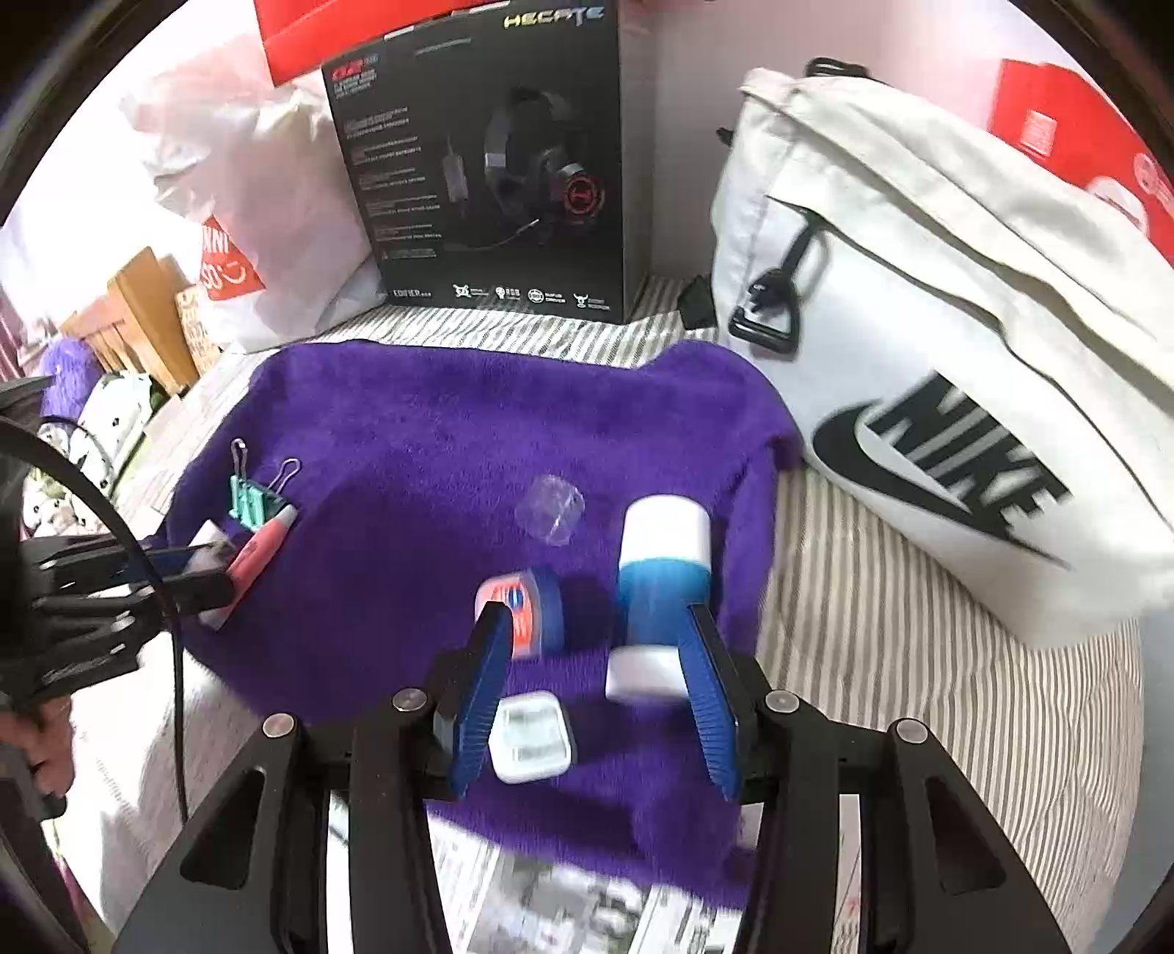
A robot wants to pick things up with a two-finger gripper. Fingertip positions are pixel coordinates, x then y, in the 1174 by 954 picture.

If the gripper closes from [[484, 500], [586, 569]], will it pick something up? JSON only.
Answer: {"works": false, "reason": "slips"}

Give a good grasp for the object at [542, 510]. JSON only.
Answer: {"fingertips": [[517, 569], [579, 471]]}

